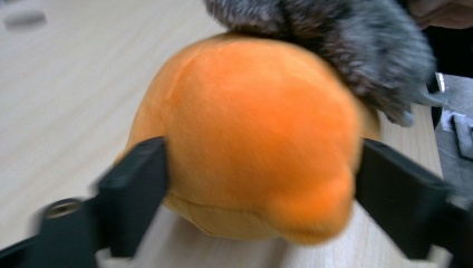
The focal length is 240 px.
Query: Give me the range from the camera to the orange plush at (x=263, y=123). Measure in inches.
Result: 2.8 inches
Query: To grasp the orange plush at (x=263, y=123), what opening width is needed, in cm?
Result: 8.4 centimeters
